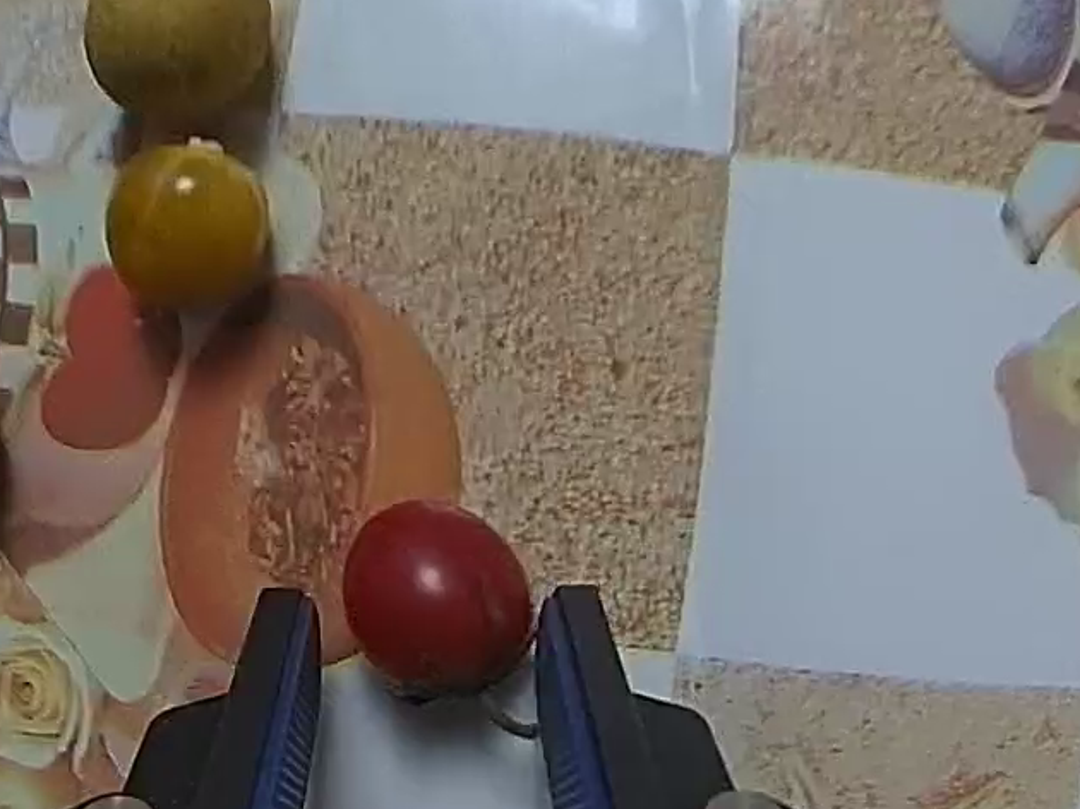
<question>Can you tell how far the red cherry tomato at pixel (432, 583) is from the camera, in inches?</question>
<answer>Approx. 4.6 in.</answer>
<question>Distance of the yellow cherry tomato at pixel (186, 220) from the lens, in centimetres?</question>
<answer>Approx. 12.8 cm.</answer>
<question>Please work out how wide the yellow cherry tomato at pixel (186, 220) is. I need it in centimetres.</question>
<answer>Approx. 2.1 cm.</answer>
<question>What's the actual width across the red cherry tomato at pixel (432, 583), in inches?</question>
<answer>Approx. 0.8 in.</answer>
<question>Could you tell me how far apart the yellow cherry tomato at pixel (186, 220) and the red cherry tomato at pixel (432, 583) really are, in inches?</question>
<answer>Approx. 2.1 in.</answer>
